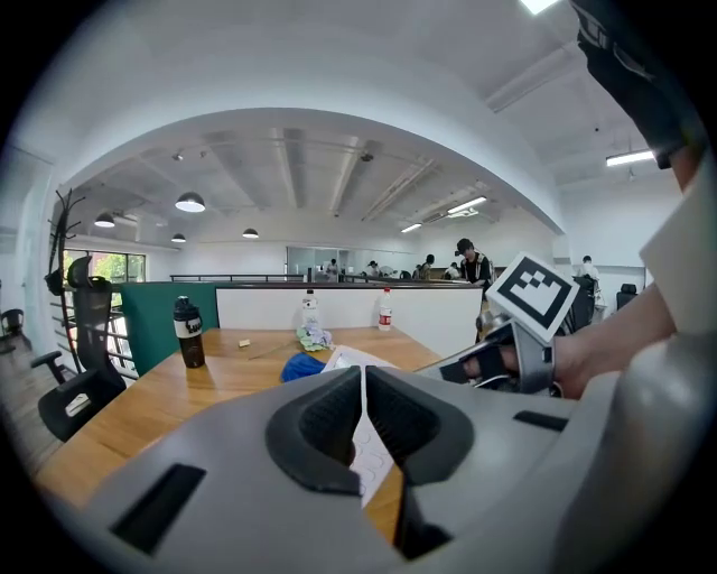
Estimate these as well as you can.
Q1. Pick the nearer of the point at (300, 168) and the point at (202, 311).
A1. point at (202, 311)

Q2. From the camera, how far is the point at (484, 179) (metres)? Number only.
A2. 1.368

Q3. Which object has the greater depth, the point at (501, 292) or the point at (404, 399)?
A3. point at (501, 292)

